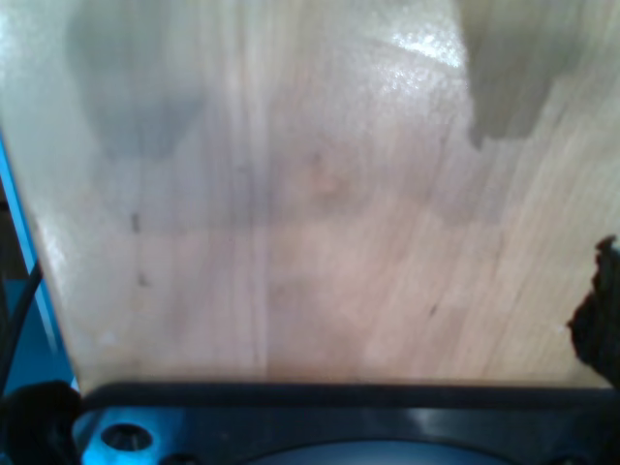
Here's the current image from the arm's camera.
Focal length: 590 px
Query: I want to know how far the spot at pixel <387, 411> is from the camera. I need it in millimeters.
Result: It's 137 mm away.
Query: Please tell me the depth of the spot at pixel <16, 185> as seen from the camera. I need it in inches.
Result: I'd say 4.0 in.
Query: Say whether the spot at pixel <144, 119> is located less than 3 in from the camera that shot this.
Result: No
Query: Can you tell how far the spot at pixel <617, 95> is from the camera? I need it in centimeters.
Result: Somewhere near 9.5 cm.
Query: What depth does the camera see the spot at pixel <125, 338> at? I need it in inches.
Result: The spot at pixel <125, 338> sits about 5.0 in away.
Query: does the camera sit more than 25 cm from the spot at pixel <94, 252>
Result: No
